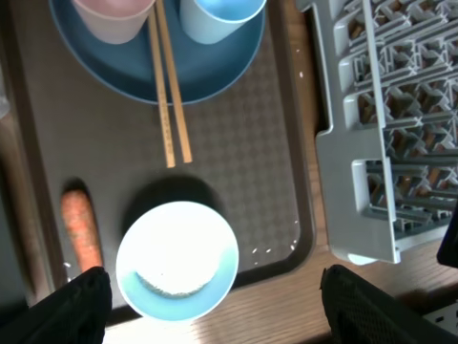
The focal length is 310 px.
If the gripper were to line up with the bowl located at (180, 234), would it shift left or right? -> Left
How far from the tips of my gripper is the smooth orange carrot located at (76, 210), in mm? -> 234 mm
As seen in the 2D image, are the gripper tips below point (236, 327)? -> No
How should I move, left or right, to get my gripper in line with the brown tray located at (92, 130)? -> Left
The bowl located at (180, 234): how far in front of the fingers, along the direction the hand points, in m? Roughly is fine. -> 0.20 m
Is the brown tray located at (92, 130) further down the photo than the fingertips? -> No
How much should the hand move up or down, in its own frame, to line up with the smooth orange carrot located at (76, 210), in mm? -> Down: 88 mm
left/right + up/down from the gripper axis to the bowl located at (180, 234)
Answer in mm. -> Left: 36 mm, then down: 134 mm
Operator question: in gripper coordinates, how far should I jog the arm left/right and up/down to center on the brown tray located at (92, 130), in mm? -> Left: 125 mm, then down: 28 mm
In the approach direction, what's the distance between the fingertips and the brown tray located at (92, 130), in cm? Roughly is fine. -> 23 cm
